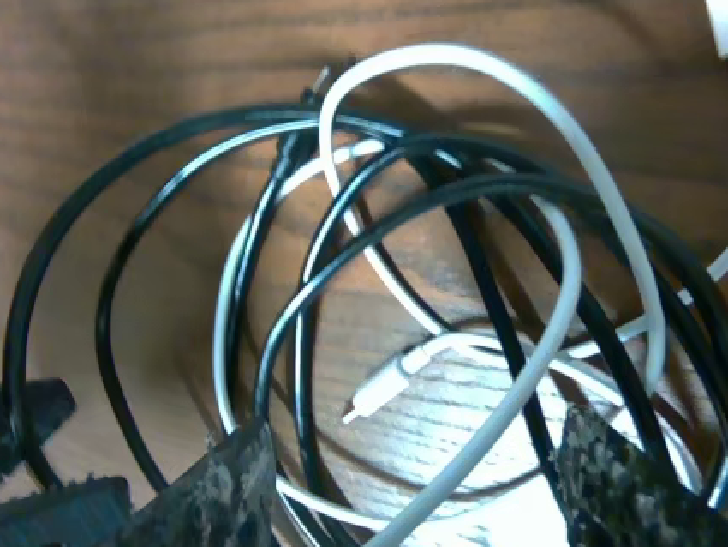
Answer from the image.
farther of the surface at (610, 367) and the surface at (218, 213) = The surface at (218, 213)
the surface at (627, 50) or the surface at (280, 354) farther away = The surface at (280, 354)
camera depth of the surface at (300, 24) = 16 cm
